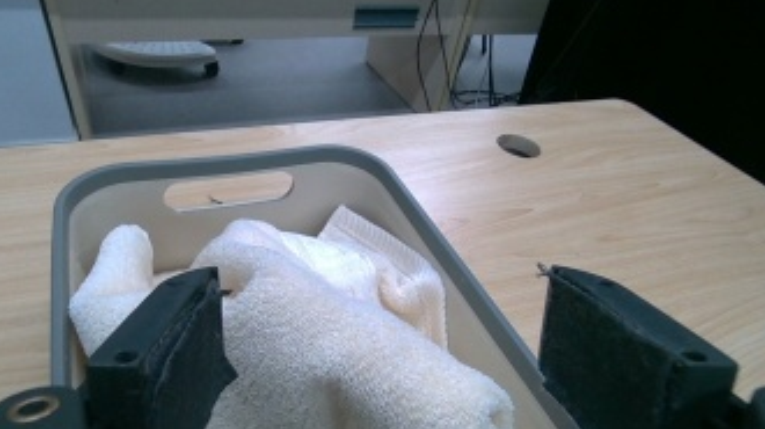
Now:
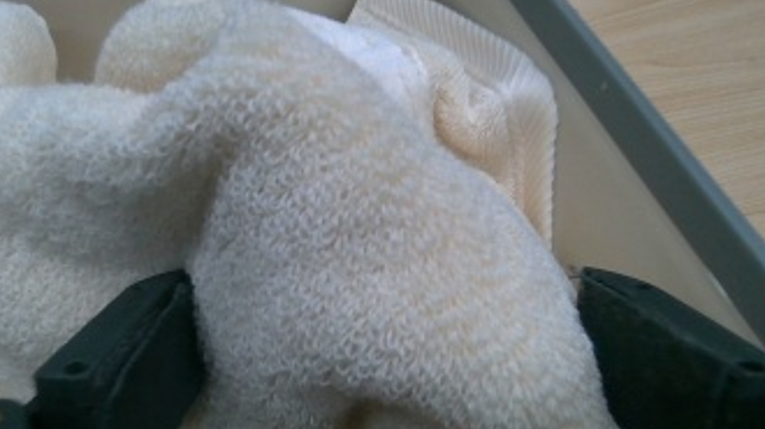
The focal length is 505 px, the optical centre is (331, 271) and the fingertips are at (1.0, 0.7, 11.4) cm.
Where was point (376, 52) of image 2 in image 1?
[345, 257]
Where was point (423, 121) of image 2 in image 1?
[373, 293]
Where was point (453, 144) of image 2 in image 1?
[389, 307]
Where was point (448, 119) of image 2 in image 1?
[386, 293]
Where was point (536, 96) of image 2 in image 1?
[432, 282]
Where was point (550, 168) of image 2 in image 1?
[443, 321]
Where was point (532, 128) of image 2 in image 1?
[432, 299]
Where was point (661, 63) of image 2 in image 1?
[522, 254]
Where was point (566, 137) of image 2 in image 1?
[450, 305]
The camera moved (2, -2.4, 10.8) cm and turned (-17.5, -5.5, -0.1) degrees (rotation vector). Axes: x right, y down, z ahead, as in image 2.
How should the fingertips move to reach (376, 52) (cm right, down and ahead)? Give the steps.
Match in image 1: (345, 257)
Lens distortion: small
Corrected for the turn = (345, 257) rotated by (17.5, 5.5, 0.1) degrees = (397, 95)
Shift in y = 95 − 52 = 43 px
Pixels from centre = 95 − 271 = -176 px
Depth = (focal length × move down − pixels from centre × move ahead) / shift = (505 × (-2.4) − (-176) × 10.8) / 43 = (-1212 − (-1900.8)) / 43 = 688.8 / 43 = 16.0 cm
Right of the camera = (x − centre x) × depth / focal length = (376 − 331) × 16.0 / 505 = 1.4 cm
Down from the camera = (y − centre y) × depth / focal length = (52 − 271) × 16.0 / 505 = -6.9 cm
Offset = (right, down, depth) − fingertips = (1.4, -6.9, 16.0) − (1.0, 0.7, 11.4) = (0.4, -7.6, 4.6) cm
Between the fingers? no
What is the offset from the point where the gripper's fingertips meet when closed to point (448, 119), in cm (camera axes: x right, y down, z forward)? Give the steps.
Match in image 1: (386, 293)
Lens distortion: small
Corrected for the turn = (386, 293) rotated by (17.5, 5.5, 0.1) degrees = (439, 135)
Shift in y = 135 − 119 = 16 px
Pixels from centre = 135 − 271 = -136 px
Depth = (focal length × move down − pixels from centre × move ahead) / shift = (505 × (-2.4) − (-136) × 10.8) / 16 = (-1212 − (-1468.8)) / 16 = 256.8 / 16 = 16.1 cm
Right of the camera = (x − centre x) × depth / focal length = (448 − 331) × 16.1 / 505 = 3.7 cm
Down from the camera = (y − centre y) × depth / focal length = (119 − 271) × 16.1 / 505 = -4.8 cm
Offset = (right, down, depth) − fingertips = (3.7, -4.8, 16.1) − (1.0, 0.7, 11.4) = (2.7, -5.5, 4.7) cm
Between the fingers? no
